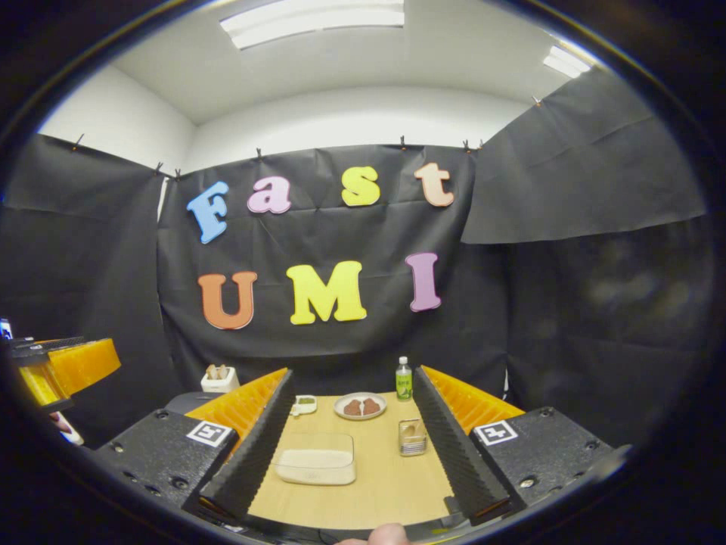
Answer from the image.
- Camera distance of the spot at pixel (159,344), in cm? Tell me briefly.
- Estimated at 82.2 cm.
- Camera distance of the spot at pixel (323,269), in cm? Tell me briefly.
- Estimated at 115.5 cm.
- Camera distance of the spot at pixel (484,334), in cm? Tell me briefly.
- Estimated at 110.5 cm.
- Camera distance of the spot at pixel (298,122), in cm? Tell me briefly.
- Estimated at 149.2 cm.
- Camera distance of the spot at pixel (519,344), in cm? Tell me briefly.
- Estimated at 98.5 cm.
- Camera distance of the spot at pixel (494,225), in cm? Tell me briefly.
- Estimated at 101.6 cm.
- Let me know the depth of the spot at pixel (266,359). I need it in cm. Tell me briefly.
- About 101.8 cm from the camera.
- What's the length of the vector from the spot at pixel (494,225) to the spot at pixel (298,122), in cm? Tell me briefly.
- Straight line: 161.2 cm.
